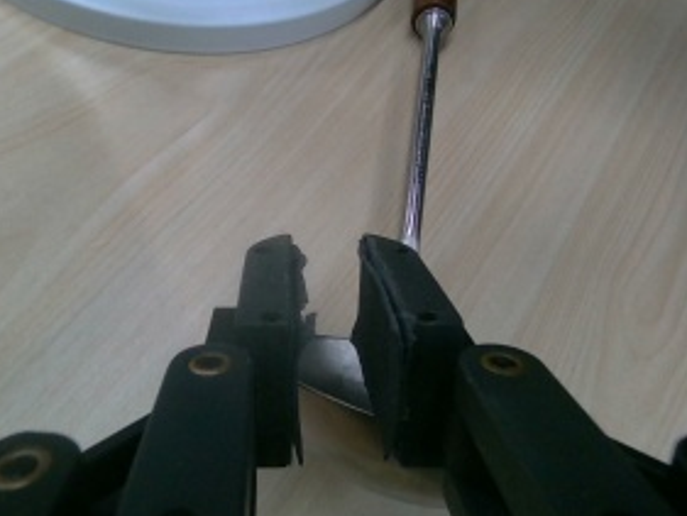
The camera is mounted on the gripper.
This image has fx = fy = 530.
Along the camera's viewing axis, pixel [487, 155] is eight inches out.
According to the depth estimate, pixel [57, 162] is six inches from the camera.
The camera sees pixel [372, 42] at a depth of eight inches.
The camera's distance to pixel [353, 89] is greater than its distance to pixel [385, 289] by four inches.
